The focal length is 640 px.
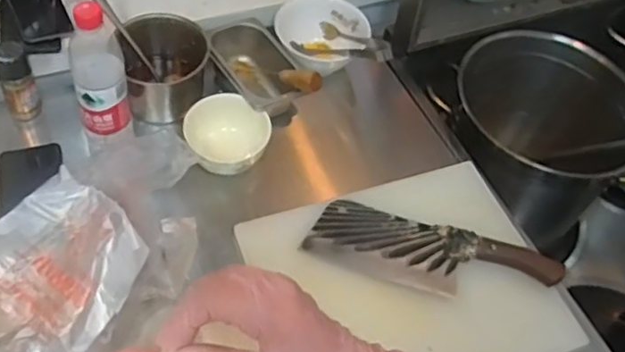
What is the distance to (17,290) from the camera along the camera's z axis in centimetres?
66.3

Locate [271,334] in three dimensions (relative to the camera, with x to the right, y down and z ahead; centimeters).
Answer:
(-2.3, 8.3, 35.1)

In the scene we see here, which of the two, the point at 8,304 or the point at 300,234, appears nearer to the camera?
the point at 8,304

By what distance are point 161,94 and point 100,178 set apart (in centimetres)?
18.7

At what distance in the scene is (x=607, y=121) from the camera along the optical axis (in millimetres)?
1121

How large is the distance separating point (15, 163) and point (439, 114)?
2.177 ft

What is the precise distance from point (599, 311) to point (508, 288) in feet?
1.754

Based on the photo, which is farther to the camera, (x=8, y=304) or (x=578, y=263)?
(x=578, y=263)

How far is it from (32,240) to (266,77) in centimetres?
40.9

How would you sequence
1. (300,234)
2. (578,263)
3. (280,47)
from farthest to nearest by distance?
(578,263), (280,47), (300,234)

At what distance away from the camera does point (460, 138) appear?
1013mm

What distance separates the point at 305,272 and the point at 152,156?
229 millimetres

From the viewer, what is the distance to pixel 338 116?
1.062 meters

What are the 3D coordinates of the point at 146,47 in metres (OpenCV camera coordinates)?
(-0.239, -0.184, 0.887)

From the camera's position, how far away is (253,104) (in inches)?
33.41

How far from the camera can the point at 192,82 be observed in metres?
0.881

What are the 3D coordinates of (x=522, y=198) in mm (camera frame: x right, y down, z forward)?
(336, 33, 1055)

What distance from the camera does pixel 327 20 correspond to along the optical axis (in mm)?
996

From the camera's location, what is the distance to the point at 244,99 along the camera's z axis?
836 mm

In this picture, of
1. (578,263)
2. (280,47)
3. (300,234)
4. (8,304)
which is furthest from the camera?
(578,263)

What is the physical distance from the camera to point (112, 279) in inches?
26.62

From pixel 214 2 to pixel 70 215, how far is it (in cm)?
49.3

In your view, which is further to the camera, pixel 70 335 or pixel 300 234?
pixel 300 234
